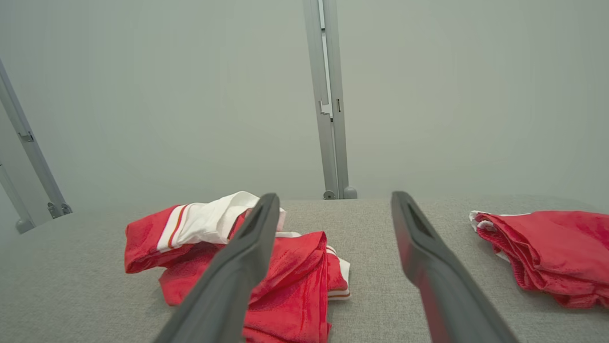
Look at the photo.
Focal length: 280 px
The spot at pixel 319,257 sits 10.7 in from the camera.
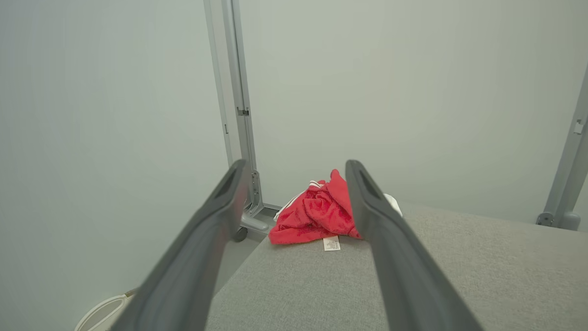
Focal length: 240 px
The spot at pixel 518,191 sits 24.4 in from the camera.
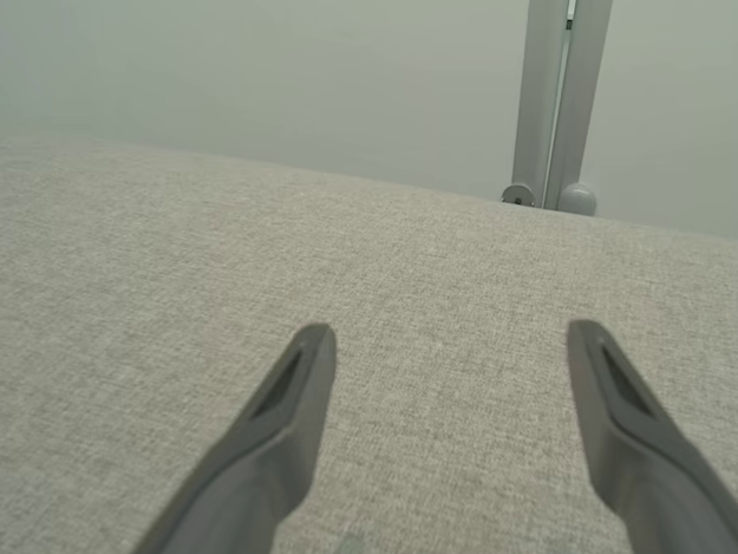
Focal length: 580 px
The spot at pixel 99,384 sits 6.9 in from the camera.
